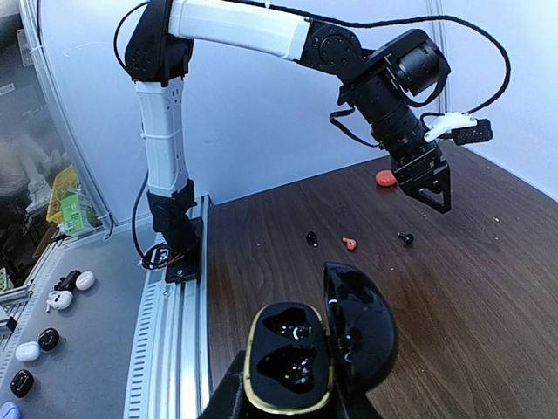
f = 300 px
Taking depth into account, what's the distance between the point at (210, 308) and the point at (148, 312)?
Roughly 11.5 centimeters
From the camera's point of view, is the point at (98, 352) more than 70 centimeters away? Reply YES or NO.
NO
Need depth of the point at (42, 172) from the camera.
Roughly 98.7 centimeters
What depth does the camera see the point at (148, 312) at?
Roughly 44.1 centimeters
The point at (282, 225) or the point at (51, 206), farther from camera?
The point at (51, 206)
How far is the point at (75, 346) from me, looking through this camera?
Roughly 39.1 centimeters
